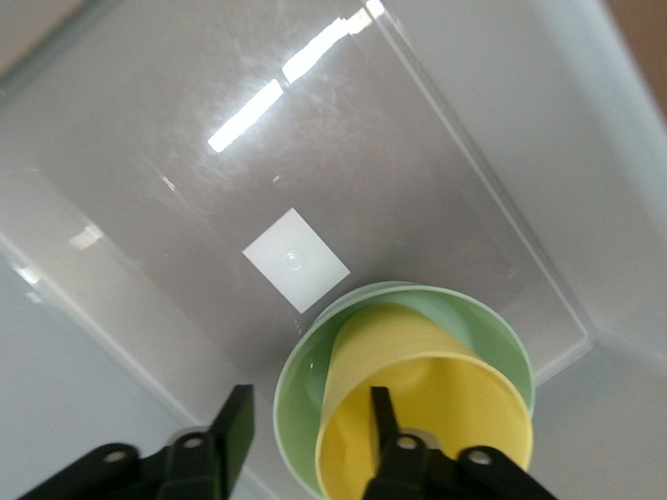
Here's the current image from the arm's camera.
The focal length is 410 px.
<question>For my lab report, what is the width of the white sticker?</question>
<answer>4.5 cm.</answer>
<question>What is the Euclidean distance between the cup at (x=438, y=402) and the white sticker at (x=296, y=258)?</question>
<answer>10.1 cm.</answer>
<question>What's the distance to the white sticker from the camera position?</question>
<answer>20.9 cm.</answer>
